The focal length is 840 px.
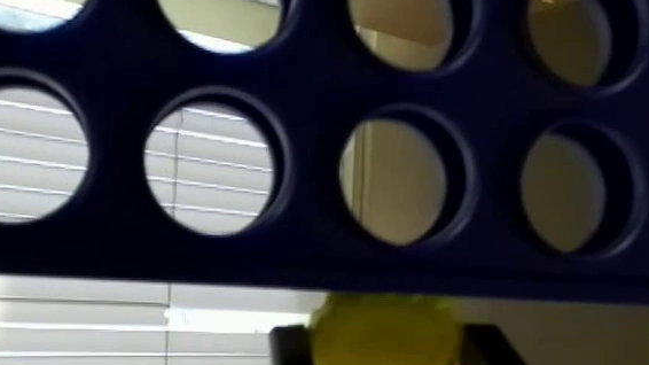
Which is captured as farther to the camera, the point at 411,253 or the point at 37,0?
the point at 37,0

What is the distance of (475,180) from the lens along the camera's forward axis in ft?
0.547

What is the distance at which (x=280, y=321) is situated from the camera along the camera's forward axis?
0.757m

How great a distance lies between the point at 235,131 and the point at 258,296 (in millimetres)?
147

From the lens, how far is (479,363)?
6.05 inches

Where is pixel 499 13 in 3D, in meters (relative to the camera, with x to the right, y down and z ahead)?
(0.033, -0.032, 0.171)

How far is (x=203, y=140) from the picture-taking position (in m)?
0.716

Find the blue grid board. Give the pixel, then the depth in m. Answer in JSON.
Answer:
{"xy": [302, 72], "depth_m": 0.158}

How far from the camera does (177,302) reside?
2.269 feet

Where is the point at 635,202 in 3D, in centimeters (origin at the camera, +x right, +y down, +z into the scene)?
(6.2, 0.5, 17.7)

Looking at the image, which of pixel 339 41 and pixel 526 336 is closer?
pixel 339 41

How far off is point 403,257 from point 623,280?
46 mm

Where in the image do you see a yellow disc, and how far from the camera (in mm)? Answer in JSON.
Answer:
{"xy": [385, 360], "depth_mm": 161}

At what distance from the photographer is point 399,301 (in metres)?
0.163

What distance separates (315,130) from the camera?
15.8 centimetres

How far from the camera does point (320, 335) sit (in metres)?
0.160

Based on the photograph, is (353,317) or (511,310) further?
(511,310)

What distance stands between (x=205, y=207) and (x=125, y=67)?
1.866 ft

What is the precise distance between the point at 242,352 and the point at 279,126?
0.596 m
